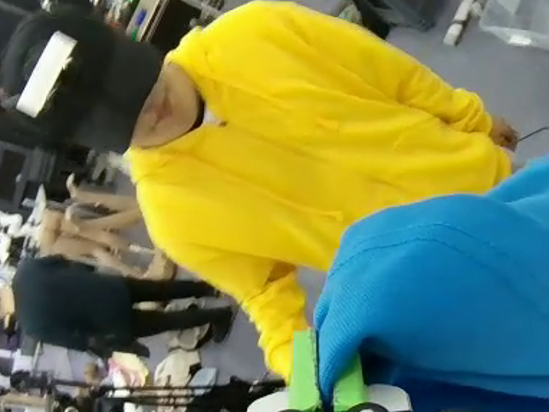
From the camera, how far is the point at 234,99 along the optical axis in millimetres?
749

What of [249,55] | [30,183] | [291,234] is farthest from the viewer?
[30,183]

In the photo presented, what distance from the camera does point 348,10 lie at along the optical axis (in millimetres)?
2697

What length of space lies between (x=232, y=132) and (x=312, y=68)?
0.156 metres

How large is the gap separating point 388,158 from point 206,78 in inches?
12.30

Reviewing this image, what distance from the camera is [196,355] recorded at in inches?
131.45

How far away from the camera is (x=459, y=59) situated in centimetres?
216.7

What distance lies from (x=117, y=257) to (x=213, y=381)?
4.144 ft

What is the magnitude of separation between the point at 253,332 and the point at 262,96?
2.358 meters

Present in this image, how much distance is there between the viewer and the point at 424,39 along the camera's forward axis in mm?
2367

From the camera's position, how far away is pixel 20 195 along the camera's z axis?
19.484 ft

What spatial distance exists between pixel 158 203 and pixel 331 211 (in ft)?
0.880

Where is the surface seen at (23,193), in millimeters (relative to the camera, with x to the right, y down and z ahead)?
(-3043, -153, 5799)

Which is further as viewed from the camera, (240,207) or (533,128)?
(533,128)

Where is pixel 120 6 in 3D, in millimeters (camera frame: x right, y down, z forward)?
(-1413, -1761, 4280)

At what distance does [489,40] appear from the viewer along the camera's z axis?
2.048 metres

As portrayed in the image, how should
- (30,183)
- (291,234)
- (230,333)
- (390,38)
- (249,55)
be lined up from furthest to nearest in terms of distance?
(30,183) → (230,333) → (390,38) → (291,234) → (249,55)

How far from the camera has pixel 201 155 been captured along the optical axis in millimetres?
767

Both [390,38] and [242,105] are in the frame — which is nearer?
[242,105]

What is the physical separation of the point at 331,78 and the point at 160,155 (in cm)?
28.5

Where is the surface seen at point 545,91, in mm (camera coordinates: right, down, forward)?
(1030, -448, 1771)

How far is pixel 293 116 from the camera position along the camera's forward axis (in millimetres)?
764

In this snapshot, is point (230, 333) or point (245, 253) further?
point (230, 333)
